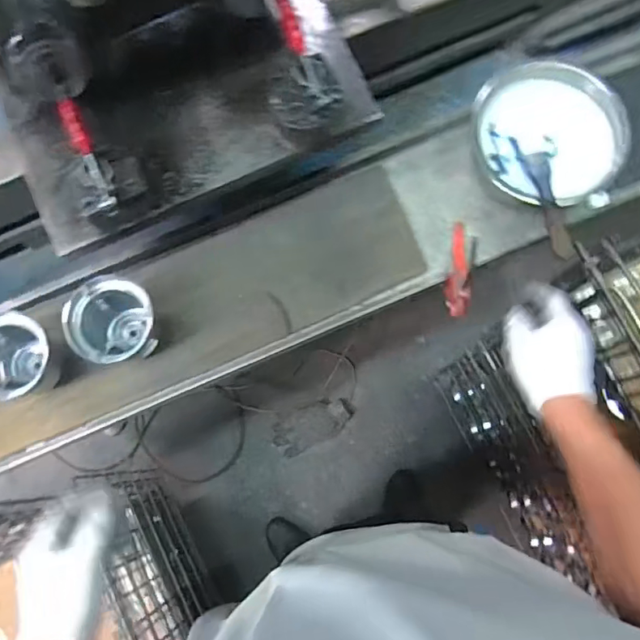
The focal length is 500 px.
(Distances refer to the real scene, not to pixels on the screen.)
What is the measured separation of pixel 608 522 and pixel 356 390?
0.974m

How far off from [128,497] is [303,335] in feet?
2.072

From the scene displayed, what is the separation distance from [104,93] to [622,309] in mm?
602

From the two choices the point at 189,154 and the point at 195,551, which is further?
the point at 195,551

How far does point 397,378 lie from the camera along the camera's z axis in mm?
1386

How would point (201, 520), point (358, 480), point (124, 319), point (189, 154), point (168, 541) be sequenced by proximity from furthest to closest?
point (358, 480)
point (201, 520)
point (168, 541)
point (124, 319)
point (189, 154)

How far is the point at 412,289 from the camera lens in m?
0.619

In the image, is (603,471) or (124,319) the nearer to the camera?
(603,471)

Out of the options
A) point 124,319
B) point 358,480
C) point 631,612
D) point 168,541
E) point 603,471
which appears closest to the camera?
point 631,612

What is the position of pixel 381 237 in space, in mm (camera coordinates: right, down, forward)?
(73, -93, 617)

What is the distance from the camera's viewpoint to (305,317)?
0.611m

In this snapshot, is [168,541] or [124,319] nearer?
[124,319]

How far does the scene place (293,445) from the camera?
1.340m

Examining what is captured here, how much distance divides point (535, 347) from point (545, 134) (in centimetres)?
26.9

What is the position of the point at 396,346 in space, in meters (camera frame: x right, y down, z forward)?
(0.211, 0.082, 1.395)

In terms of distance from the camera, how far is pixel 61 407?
1.941 ft

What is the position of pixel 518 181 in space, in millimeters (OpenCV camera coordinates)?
(223, -150, 593)

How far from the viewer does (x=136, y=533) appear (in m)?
0.931

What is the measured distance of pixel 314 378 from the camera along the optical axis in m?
1.369

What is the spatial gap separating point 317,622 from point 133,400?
14.68 inches

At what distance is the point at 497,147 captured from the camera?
2.024 ft

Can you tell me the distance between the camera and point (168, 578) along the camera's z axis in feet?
3.093

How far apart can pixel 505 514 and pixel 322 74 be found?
107.3 centimetres
